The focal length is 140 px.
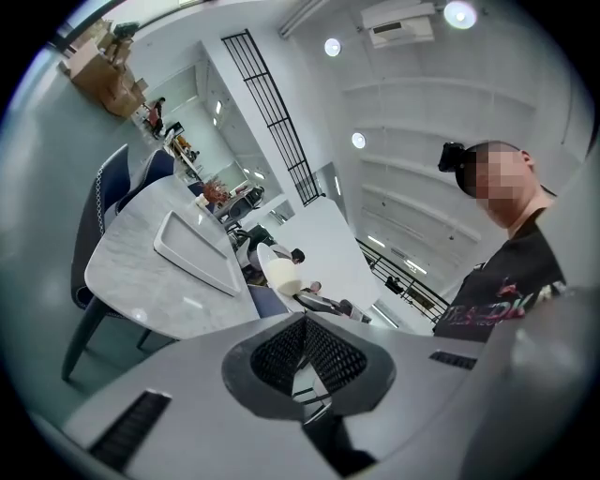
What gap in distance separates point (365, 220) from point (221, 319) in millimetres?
7341

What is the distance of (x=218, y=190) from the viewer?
0.935 meters

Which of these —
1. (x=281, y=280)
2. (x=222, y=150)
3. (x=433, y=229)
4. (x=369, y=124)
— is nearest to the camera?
(x=281, y=280)

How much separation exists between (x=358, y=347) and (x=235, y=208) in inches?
105.67

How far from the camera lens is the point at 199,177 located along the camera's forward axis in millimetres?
4937

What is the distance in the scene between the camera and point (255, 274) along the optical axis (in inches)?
66.02

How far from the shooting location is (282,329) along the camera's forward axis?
0.080 metres

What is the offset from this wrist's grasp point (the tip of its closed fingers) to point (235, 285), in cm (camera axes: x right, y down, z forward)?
(-30.5, 14.0, 47.7)

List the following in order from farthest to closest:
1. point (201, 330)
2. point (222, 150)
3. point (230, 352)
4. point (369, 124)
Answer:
1. point (222, 150)
2. point (369, 124)
3. point (201, 330)
4. point (230, 352)

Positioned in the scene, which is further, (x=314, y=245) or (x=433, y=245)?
(x=433, y=245)

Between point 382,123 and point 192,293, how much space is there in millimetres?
5287

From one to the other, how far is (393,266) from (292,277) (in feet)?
18.240

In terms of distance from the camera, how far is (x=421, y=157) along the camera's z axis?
2.959 metres

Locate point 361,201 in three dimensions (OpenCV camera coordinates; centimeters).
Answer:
(279.1, -195.2, 626.4)

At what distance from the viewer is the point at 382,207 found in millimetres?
5421

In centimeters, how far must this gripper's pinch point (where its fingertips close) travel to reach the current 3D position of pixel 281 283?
13.0

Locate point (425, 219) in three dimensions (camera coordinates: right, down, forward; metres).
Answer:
(4.327, -0.797, 4.048)

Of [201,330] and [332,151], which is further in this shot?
[332,151]

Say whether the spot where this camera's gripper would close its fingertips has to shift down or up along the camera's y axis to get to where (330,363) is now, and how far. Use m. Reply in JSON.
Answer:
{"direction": "down", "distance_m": 0.023}

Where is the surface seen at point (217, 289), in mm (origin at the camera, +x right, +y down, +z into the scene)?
(-320, 178, 479)

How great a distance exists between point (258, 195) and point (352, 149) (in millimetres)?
4244

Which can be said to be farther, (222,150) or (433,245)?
(222,150)

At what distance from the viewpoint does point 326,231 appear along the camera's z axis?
3.807 metres

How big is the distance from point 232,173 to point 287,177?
9.736ft

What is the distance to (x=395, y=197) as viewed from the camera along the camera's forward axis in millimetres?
4564

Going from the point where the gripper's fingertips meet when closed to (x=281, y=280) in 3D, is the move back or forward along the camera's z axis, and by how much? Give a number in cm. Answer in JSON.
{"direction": "forward", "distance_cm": 12.4}

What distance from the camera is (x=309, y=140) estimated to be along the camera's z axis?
4.127 metres
